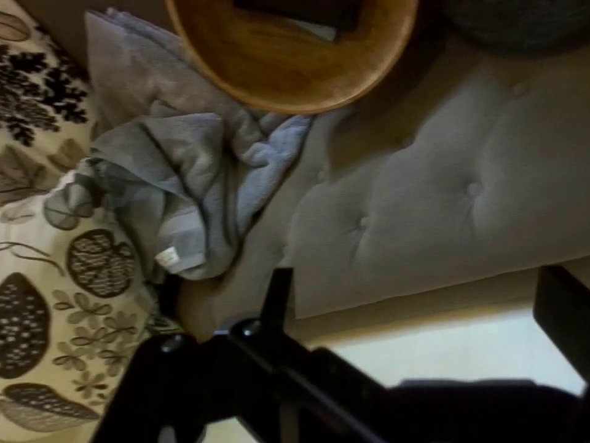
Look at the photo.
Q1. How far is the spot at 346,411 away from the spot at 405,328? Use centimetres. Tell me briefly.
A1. 57.8cm

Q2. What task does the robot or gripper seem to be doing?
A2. Possibly tidying up the seating area

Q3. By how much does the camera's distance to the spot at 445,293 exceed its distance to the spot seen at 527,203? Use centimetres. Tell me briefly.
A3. Around 10.5cm, I think.

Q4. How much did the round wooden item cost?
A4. Can't tell from the photo

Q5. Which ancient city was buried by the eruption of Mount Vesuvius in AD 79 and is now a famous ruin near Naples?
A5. Pompeii

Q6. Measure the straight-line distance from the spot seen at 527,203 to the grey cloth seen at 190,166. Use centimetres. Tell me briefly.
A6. 52.4cm

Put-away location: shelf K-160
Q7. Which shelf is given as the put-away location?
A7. The put-away location is shelf K-160.

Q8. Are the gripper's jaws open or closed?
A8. The gripper is open.

